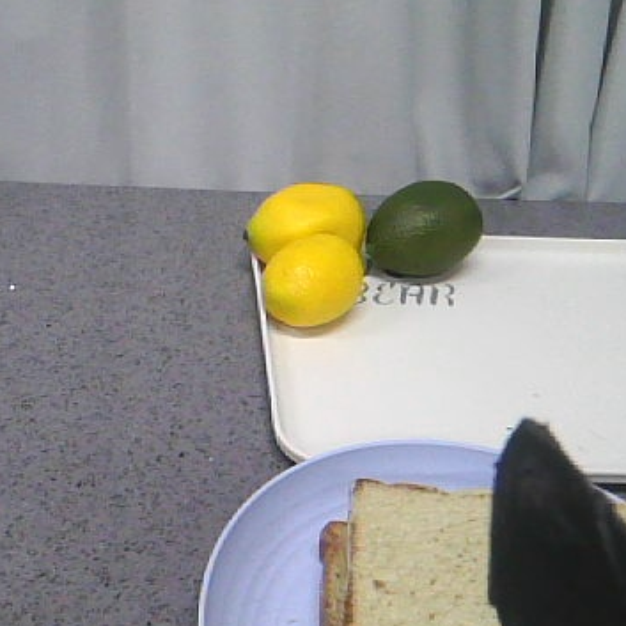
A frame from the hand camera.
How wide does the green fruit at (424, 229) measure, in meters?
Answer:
A grasp on the green fruit at (424, 229) requires a jaw opening of about 0.077 m.
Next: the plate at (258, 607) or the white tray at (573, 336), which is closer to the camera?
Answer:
From the camera's viewpoint, the closer of the plate at (258, 607) and the white tray at (573, 336) is the plate.
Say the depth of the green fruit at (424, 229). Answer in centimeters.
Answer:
The distance from the camera to the green fruit at (424, 229) is 59.7 cm.
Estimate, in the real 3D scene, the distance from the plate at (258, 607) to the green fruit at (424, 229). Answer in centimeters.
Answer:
Taking depth into account, the plate at (258, 607) and the green fruit at (424, 229) are 31.8 cm apart.
